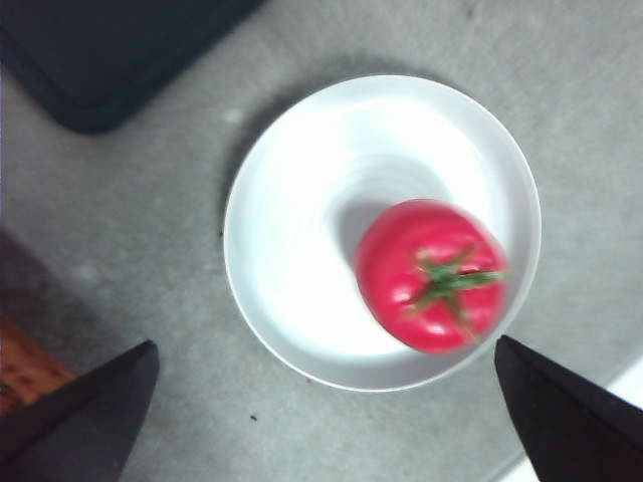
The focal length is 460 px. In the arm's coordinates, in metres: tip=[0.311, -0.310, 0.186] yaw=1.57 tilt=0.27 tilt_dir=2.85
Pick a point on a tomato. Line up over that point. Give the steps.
Tomato: pixel (429, 266)
Spot straight below the gripper: (311, 264)
Error right in the picture ≈ 0.056 m
Error up in the picture ≈ 0.007 m
Picture right, in the arm's axes = (cos(yaw), sin(yaw)) = (cos(1.57), sin(1.57)) = (0.001, 1.000)
Picture up, in the arm's axes = (-sin(yaw), cos(yaw)) = (-1.000, 0.001)
Move = error right × picture right + error up × picture up = 0.056 × (0.001, 1.000) + 0.007 × (-1.000, 0.001) = (-0.007, 0.056) m
Goal = tip + move = (0.311, -0.310) + (-0.007, 0.056) = (0.304, -0.254) m
Length of the move = √((-0.007)² + 0.056²) = 0.056 m
Already lined up (within 0.02 m)? 0.056 ≥ 0.02, so no
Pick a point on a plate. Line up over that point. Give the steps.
Plate: pixel (374, 143)
Spot straight below the gripper: (311, 264)
Error right in the picture ≈ 0.038 m
Error up in the picture ≈ 0.074 m
Picture right, in the arm's axes = (cos(yaw), sin(yaw)) = (cos(1.57), sin(1.57)) = (0.001, 1.000)
Picture up, in the arm's axes = (-sin(yaw), cos(yaw)) = (-1.000, 0.001)
Move = error right × picture right + error up × picture up = 0.038 × (0.001, 1.000) + 0.074 × (-1.000, 0.001) = (-0.074, 0.038) m
Goal = tip + move = (0.311, -0.310) + (-0.074, 0.038) = (0.237, -0.272) m
Length of the move = √((-0.074)² + 0.038²) = 0.083 m
Already lined up (within 0.02 m)? 0.083 ≥ 0.02, so no
